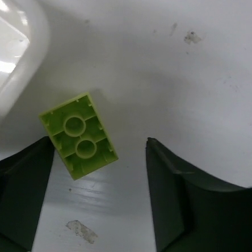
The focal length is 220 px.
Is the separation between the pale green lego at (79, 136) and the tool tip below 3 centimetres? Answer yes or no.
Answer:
Yes
